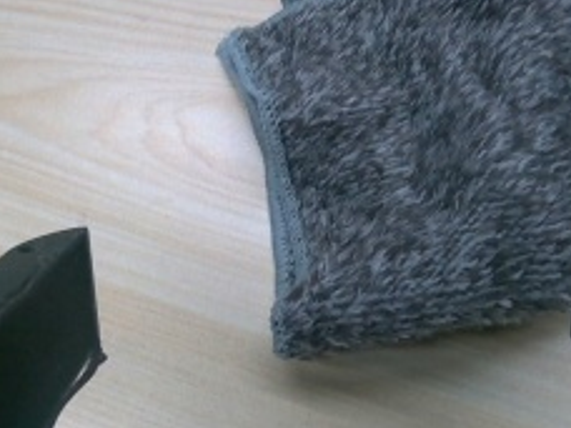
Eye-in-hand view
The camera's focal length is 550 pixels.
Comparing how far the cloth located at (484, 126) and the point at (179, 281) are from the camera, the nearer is the cloth located at (484, 126).
